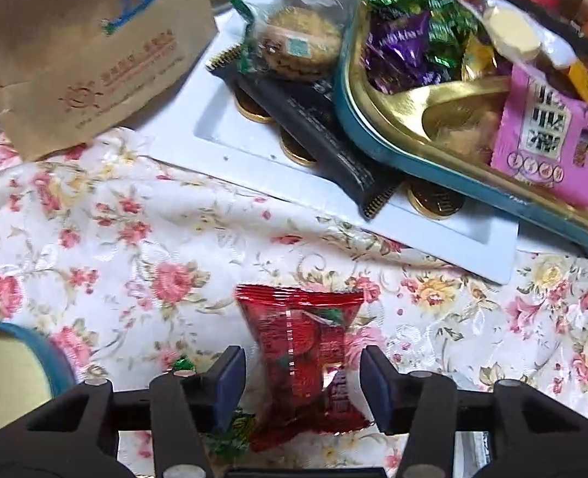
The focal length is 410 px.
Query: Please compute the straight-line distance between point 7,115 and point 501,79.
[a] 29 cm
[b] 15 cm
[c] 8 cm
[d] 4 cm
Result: a
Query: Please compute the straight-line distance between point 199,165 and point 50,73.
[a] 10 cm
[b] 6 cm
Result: a
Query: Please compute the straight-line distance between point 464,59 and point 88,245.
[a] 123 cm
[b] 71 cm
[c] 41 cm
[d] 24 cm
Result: d
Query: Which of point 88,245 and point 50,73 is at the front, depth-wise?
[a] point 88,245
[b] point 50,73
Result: b
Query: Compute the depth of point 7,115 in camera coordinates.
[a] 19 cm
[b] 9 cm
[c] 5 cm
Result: a
